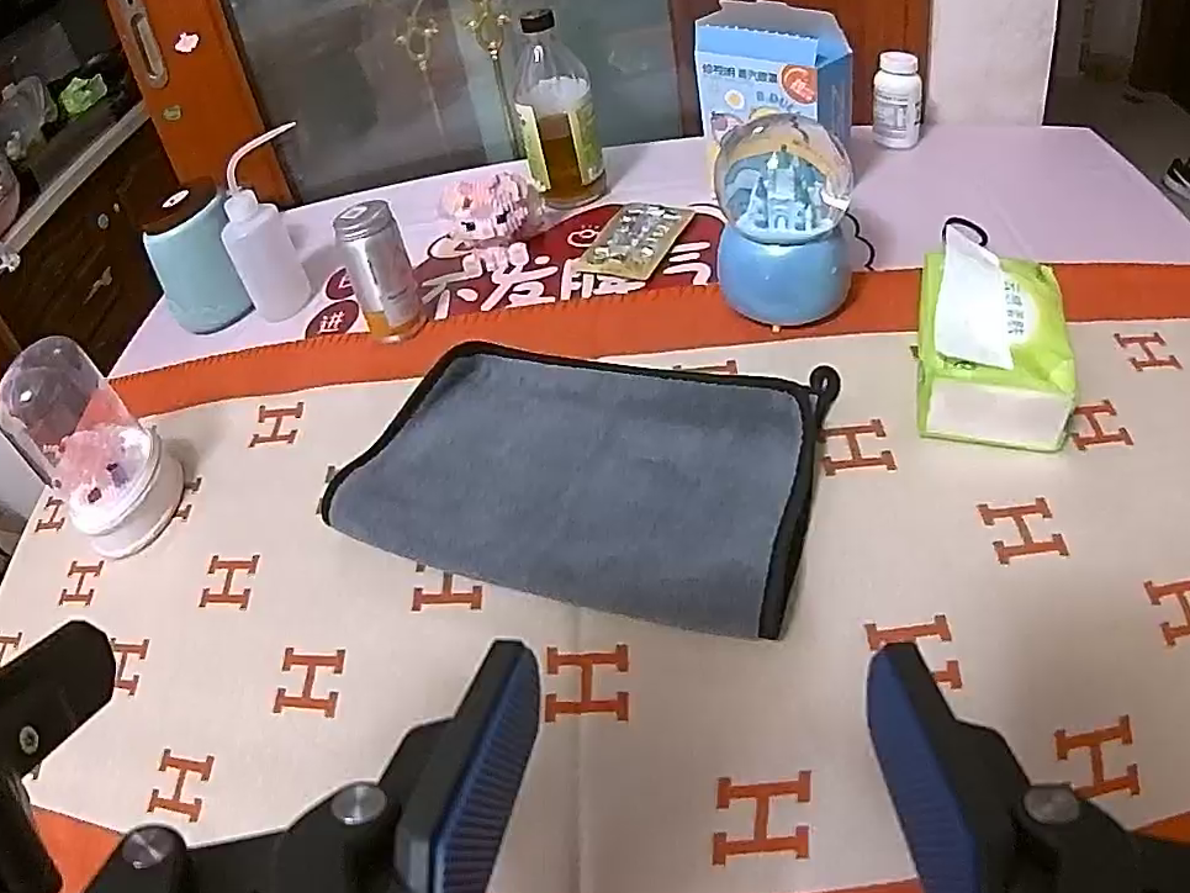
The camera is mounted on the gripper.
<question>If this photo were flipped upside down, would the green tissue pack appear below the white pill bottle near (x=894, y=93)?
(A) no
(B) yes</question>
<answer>A</answer>
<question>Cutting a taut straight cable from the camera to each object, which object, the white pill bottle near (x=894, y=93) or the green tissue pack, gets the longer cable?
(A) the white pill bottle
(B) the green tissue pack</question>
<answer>A</answer>
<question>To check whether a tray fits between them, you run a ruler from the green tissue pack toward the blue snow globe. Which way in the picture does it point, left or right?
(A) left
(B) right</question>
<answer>A</answer>
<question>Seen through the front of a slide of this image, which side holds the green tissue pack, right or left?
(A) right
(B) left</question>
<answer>A</answer>
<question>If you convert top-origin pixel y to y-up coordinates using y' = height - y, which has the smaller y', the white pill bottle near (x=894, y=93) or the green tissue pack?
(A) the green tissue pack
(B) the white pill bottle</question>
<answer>A</answer>
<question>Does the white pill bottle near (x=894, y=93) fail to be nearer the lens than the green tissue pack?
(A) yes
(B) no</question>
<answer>A</answer>
